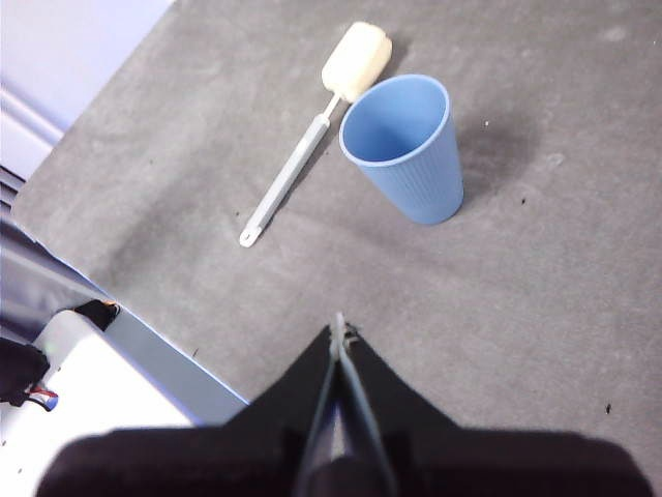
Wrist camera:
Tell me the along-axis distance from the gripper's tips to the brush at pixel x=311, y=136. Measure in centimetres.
39.9 centimetres
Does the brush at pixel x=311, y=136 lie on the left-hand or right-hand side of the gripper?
left
